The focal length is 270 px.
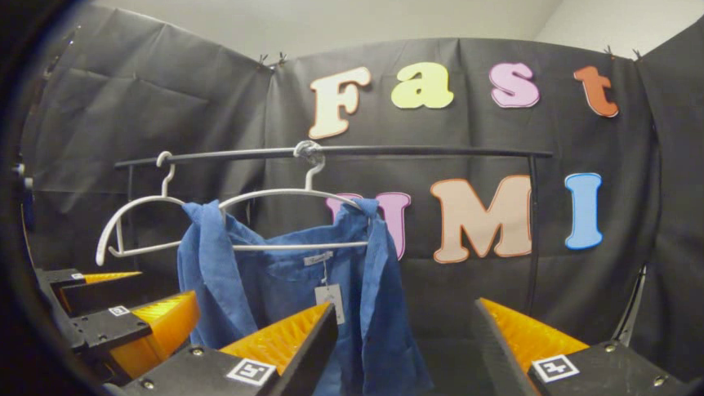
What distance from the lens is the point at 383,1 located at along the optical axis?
1.24 metres

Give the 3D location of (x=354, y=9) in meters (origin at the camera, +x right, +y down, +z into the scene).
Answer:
(-0.069, -1.417, 1.303)

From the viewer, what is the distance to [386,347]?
1.518ft

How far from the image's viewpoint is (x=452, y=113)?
2.721 feet

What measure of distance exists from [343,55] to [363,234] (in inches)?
39.52

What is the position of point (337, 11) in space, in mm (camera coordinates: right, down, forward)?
(-187, -1433, 1340)

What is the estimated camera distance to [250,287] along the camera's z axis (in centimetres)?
36.3

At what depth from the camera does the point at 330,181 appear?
964mm

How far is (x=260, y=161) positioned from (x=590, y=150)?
129.8cm

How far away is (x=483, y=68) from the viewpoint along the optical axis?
0.82 m

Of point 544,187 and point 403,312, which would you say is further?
point 544,187

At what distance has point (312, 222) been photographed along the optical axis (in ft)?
3.21

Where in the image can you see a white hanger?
[281,191]

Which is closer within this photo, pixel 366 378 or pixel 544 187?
pixel 366 378

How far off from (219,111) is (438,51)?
0.95 meters

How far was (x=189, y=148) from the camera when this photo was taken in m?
0.77

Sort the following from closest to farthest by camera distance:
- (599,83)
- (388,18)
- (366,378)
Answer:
(366,378) < (599,83) < (388,18)

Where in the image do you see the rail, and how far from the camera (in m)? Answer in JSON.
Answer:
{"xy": [418, 152], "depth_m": 0.448}

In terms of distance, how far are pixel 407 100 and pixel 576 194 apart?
72.4 cm
